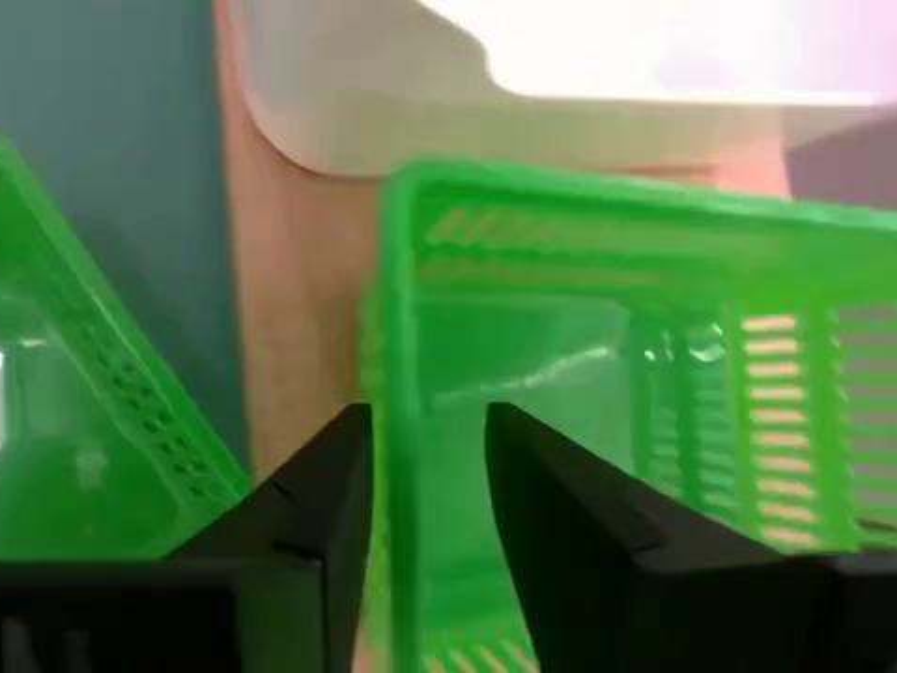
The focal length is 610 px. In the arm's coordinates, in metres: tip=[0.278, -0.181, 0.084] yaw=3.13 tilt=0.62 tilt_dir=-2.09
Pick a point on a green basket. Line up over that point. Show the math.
Green basket: pixel (720, 329)
Going straight down, the gripper lands at: (328, 441)
Gap right in the image ≈ 0.118 m
Gap up in the image ≈ 0.035 m
Image right, in the arm's axes = (cos(yaw), sin(yaw)) = (cos(3.13), sin(3.13)) = (-1.000, 0.012)
Image up, in the arm's axes = (-sin(yaw), cos(yaw)) = (-0.012, -1.000)
Move = gap right × image right + gap up × image up = 0.118 × (-1.000, 0.012) + 0.035 × (-0.012, -1.000) = (-0.118, -0.034) m
New position = tip + move = (0.278, -0.181) + (-0.118, -0.034) = (0.160, -0.215) m
Length of the move = √((-0.118)² + (-0.034)²) = 0.123 m
Lined up already (within 0.02 m)? 0.123 ≥ 0.02, so no
